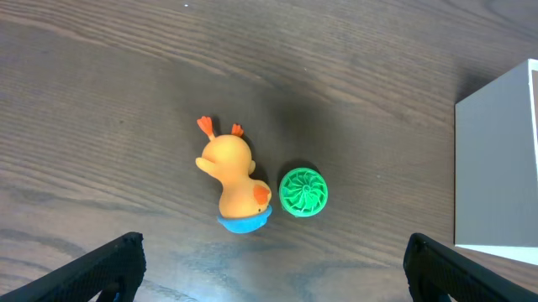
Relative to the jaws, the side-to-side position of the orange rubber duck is 4.2 cm left.
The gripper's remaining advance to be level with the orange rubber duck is 16.5 cm.
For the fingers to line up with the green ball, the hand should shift 3.4 cm right.
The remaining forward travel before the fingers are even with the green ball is 16.5 cm.
